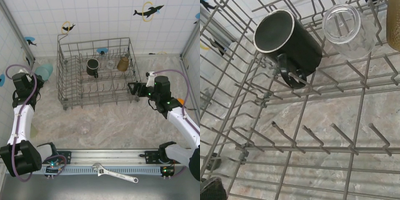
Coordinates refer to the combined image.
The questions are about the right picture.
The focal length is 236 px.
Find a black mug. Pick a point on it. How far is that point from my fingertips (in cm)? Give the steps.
Where the fingertips would meet: pixel (338, 189), depth: about 9.5 cm
Black mug: pixel (286, 41), depth: about 35.4 cm
Ahead = object depth - fingertip depth = 35.4 - 9.5 = 25.9 cm
Right of the fingertips: about -7.3 cm
Down from the fingertips: about -12.9 cm
Distance = sqrt(ahead^2 + right^2 + down^2) = sqrt(25.9^2 + (-7.3)^2 + (-12.9)^2) = 29.8 cm
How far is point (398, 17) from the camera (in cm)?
28.8
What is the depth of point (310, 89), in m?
0.44
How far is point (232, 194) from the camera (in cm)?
40.5
